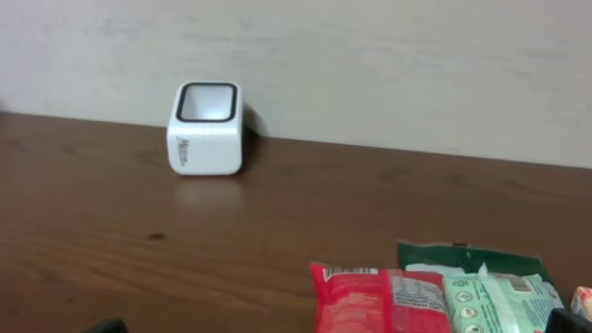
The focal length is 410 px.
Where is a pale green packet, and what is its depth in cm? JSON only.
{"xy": [503, 304], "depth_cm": 29.3}
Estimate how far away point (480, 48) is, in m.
0.530
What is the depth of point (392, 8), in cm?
51.9
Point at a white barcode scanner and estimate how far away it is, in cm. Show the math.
Location: (203, 133)
Edge pixels: (168, 128), (242, 128)
Apparent size = 242 - 168 = 74 px
Physical size ~ 8.6 cm
Depth = focal length * physical size / apparent size = 410 * 8.6 / 74 = 47.6 cm
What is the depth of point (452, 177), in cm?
54.3
